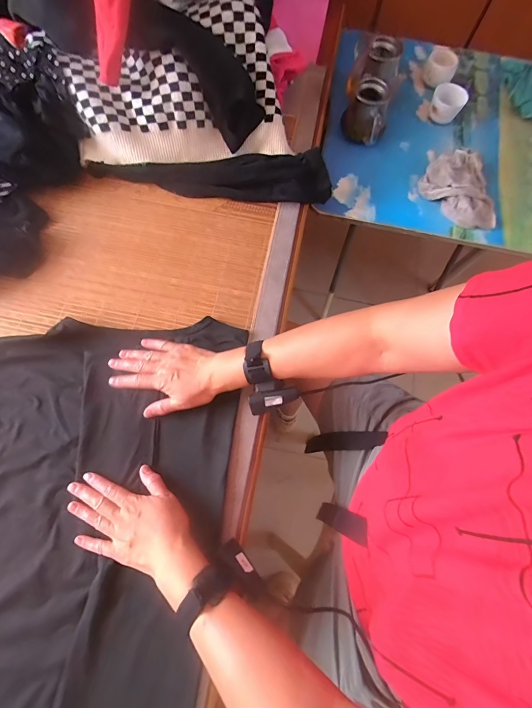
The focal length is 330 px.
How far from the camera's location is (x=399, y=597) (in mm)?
292

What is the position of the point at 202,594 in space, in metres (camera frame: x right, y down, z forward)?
(-0.065, 0.247, 0.343)

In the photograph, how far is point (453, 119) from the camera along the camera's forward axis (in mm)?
764

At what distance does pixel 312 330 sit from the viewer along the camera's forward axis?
39.7 centimetres

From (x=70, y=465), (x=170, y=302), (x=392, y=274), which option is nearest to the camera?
(x=70, y=465)

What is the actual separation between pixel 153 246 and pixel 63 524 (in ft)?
1.48

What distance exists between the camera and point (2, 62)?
59.3cm

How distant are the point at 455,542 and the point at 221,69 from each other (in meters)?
0.72

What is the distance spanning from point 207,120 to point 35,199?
34.5cm

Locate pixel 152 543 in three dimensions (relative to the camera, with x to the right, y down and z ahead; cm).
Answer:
(-13.6, 22.7, 40.0)

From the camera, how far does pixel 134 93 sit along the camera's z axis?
58.8 cm

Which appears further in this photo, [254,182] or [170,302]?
[254,182]

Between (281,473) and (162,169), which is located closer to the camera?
(162,169)

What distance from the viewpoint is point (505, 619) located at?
0.623 ft

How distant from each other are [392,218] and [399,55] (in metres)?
0.34

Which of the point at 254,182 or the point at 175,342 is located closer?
the point at 175,342

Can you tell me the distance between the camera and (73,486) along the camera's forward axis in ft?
1.48

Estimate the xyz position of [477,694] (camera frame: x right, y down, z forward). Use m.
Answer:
(0.120, 0.194, 0.190)

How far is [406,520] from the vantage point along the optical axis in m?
0.29

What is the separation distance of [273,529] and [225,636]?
2.504ft

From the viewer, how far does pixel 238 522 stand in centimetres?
45.8

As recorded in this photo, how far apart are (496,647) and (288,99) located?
88.9cm

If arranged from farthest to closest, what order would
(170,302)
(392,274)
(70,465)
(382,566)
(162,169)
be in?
(392,274)
(162,169)
(170,302)
(70,465)
(382,566)
